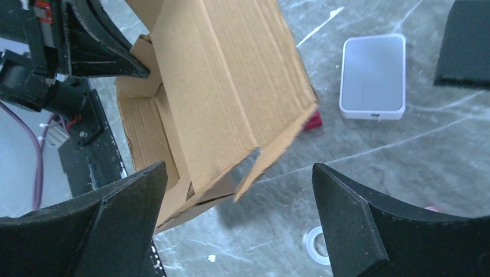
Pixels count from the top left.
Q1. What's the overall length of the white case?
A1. 106 millimeters

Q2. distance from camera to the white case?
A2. 289 millimeters

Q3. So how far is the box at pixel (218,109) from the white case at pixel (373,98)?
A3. 204 millimeters

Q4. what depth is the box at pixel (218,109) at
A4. 172 millimeters

